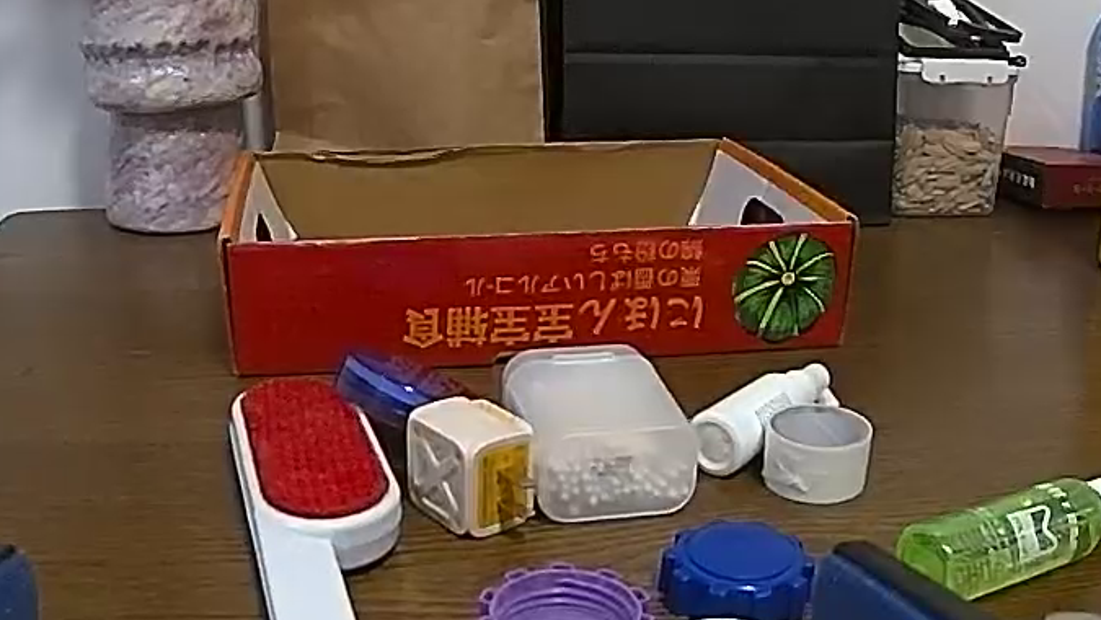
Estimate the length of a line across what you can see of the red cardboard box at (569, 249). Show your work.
Physical span ≈ 33.3 cm
Edges: (224, 266), (856, 236)
Span in the image = √((856 − 224)² + (266 − 236)²) = 633 px
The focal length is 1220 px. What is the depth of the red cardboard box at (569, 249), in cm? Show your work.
Distance from the camera = focal length × physical span ÷ span in the image = 1220 × 33.3 ÷ 633 = 64.2 cm
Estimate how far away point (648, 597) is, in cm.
41.5
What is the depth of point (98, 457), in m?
0.533
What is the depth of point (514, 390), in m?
0.508
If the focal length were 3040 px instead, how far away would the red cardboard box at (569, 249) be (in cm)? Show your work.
Distance from the camera = focal length × physical span ÷ span in the image = 3040 × 33.3 ÷ 633 = 159.9 cm
